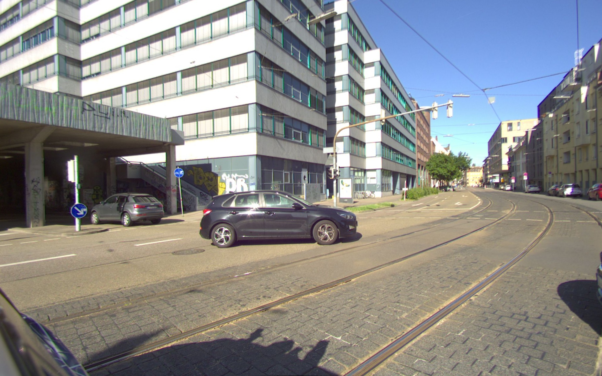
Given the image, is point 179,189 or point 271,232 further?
point 179,189

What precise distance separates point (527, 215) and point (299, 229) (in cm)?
1332

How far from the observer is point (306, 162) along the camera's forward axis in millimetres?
30424

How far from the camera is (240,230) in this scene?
797 cm

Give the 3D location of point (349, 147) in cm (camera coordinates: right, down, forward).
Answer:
(668, -487, 3935)

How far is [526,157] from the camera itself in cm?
7296

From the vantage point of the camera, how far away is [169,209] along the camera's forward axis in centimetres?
1536

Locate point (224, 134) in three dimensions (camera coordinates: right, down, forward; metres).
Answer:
(-5.65, -3.98, 24.55)

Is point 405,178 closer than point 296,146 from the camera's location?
No

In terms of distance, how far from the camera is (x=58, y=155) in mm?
24920

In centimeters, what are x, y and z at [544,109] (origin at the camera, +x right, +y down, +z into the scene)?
(5167, -1562, 6524)

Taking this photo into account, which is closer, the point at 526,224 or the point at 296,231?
the point at 296,231

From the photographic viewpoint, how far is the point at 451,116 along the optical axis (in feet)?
55.1

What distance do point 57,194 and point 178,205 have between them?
14530 millimetres

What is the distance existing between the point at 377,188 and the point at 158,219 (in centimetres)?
3514

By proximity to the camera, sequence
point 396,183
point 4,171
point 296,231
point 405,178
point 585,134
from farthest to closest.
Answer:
point 405,178 → point 396,183 → point 585,134 → point 4,171 → point 296,231

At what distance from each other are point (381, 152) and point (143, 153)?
32202 millimetres

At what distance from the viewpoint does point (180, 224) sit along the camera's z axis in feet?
56.7

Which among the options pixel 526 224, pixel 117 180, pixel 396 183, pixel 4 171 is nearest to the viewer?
pixel 526 224

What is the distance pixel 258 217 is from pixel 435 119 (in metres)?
13.3

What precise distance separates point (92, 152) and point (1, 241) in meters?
13.7

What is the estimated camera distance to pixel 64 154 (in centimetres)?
2446

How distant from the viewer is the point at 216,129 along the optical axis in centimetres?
2504
